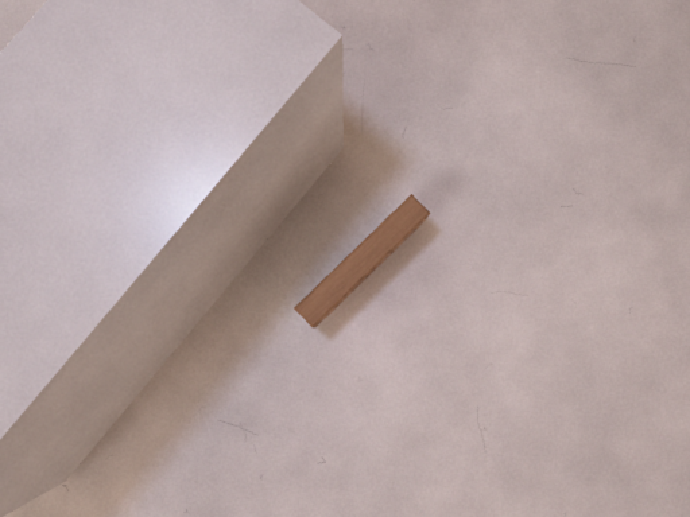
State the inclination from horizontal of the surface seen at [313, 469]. 0 deg
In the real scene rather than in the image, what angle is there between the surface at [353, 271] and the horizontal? 0 deg
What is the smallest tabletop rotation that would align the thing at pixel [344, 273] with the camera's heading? 46 deg
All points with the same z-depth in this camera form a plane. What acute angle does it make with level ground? 6 deg
